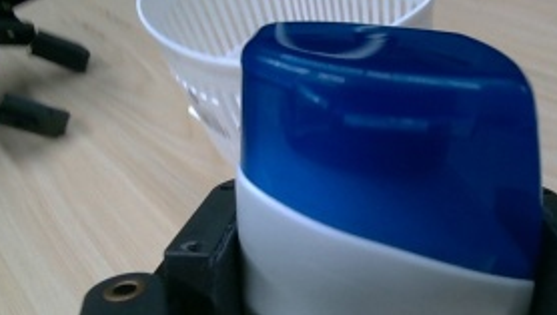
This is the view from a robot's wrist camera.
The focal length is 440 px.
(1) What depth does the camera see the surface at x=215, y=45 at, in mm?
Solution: 282 millimeters.
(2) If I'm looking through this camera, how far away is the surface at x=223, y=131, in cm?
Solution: 22.9 centimeters.
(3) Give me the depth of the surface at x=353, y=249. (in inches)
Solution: 2.6 inches.
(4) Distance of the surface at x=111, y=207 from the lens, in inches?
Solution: 11.3 inches.
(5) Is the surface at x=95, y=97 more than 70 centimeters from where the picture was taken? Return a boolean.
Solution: False
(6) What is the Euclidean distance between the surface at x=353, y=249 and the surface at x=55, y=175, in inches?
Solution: 11.9 inches.
